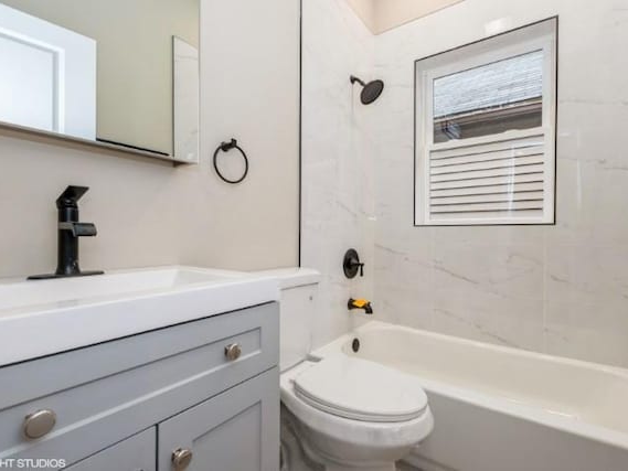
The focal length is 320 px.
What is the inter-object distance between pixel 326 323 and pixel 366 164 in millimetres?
1094

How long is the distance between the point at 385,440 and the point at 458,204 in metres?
1.45

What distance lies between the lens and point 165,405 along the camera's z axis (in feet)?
2.01

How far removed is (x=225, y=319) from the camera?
2.37 feet

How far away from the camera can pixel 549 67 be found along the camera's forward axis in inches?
65.3

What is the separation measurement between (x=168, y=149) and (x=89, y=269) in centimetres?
45

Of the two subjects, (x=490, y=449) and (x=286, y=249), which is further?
(x=286, y=249)

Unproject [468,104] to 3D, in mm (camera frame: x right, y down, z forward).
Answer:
(968, -820, 1937)

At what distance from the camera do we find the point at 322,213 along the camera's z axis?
179 cm

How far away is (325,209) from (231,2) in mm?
1022

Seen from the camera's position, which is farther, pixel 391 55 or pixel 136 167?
pixel 391 55

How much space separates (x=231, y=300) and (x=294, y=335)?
25.7 inches

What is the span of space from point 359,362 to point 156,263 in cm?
89

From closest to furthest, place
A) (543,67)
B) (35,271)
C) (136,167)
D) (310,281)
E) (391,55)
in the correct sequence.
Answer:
(35,271), (136,167), (310,281), (543,67), (391,55)

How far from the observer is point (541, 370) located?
5.20ft

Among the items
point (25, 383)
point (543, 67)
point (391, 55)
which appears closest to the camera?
point (25, 383)

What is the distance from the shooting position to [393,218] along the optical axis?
2131 mm

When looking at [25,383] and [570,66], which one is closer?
[25,383]

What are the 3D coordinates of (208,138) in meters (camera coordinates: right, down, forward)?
(-0.40, -0.37, 1.24)

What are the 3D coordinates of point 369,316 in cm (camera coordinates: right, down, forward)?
(39, 56, 220)

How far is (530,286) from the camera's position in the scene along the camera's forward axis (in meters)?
1.66

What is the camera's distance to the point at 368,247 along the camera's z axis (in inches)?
85.8

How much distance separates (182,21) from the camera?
114 centimetres
